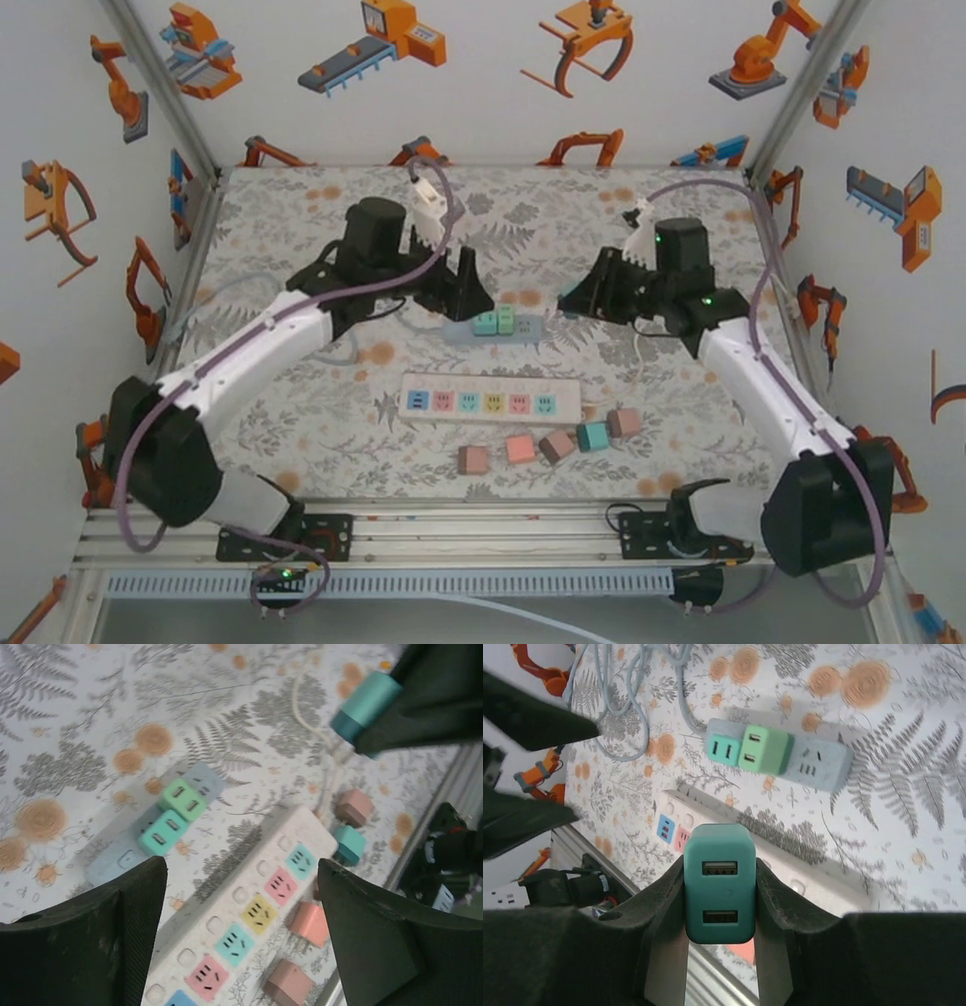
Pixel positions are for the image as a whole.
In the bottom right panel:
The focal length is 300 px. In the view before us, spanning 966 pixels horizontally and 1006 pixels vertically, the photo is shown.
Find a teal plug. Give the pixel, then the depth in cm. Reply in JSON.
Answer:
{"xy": [718, 870], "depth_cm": 10.6}

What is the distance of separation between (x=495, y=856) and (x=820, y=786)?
26.1 centimetres

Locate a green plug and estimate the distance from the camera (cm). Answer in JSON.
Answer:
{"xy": [764, 749], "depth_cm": 25.6}

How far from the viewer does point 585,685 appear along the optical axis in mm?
617

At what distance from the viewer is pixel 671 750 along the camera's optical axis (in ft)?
1.473

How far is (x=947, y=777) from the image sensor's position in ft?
0.757

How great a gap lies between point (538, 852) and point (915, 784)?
887 millimetres

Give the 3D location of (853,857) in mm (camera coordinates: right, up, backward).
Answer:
(122, -33, -283)

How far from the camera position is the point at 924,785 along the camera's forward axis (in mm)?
241

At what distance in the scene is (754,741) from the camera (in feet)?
0.853

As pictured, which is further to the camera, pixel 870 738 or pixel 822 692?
pixel 822 692

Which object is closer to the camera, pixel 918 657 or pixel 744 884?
pixel 744 884

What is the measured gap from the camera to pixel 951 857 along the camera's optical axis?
0.233 metres

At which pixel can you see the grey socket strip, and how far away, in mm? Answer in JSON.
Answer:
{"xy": [818, 765], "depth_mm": 270}

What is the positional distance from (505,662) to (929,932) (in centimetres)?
83.6

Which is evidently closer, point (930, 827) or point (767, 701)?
point (930, 827)

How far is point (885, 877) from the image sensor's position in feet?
0.871

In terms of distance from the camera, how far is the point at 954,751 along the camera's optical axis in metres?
0.226

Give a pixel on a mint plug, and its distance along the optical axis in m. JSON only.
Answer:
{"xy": [724, 749], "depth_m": 0.284}

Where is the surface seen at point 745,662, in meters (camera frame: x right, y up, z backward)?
(0.024, 0.190, -0.348)

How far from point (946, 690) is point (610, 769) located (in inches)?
20.59
